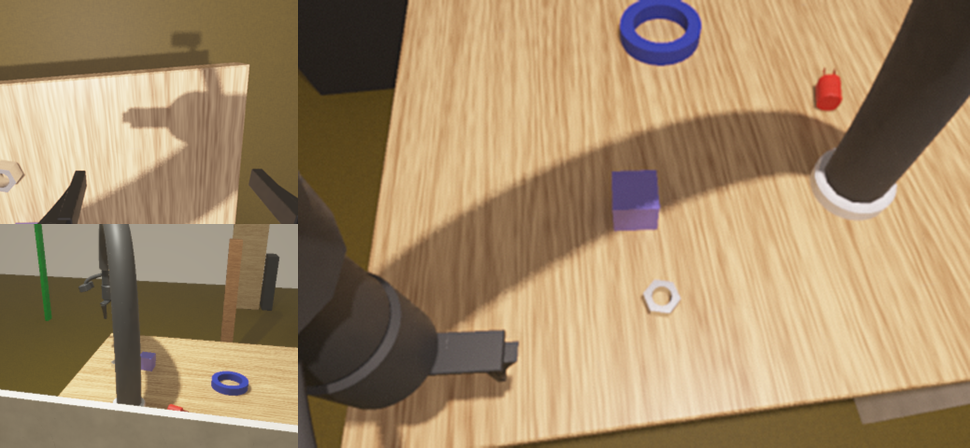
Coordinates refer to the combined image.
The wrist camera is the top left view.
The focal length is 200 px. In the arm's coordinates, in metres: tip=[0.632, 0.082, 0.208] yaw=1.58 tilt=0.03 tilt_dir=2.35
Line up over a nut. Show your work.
Nut: pixel (3, 181)
Going straight down, the gripper lands at: (143, 105)
Gap right in the picture ≈ -0.177 m
Gap up in the picture ≈ -0.096 m
Picture right, in the arm's axes = (cos(yaw), sin(yaw)) = (cos(1.58), sin(1.58)) = (-0.009, 1.000)
Picture up, in the arm's axes = (-sin(yaw), cos(yaw)) = (-1.000, -0.009)
Move = gap right × picture right + gap up × picture up = -0.177 × (-0.009, 1.000) + (-0.096) × (-1.000, -0.009) = (0.098, -0.176) m
Goal = tip + move = (0.632, 0.082) + (0.098, -0.176) = (0.730, -0.094) m
Length of the move = √(0.098² + (-0.176)²) = 0.201 m
Already lined up (within 0.02 m)? 0.201 ≥ 0.02, so no
